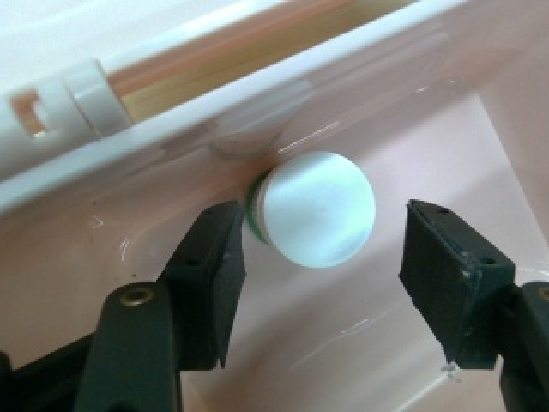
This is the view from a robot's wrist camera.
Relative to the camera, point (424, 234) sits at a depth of 9cm.
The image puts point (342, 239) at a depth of 10cm.
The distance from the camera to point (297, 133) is 18cm.
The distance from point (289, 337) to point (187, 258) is 12cm.
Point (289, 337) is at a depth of 18cm.
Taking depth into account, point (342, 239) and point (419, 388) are 14cm apart.
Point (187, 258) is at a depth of 8cm.
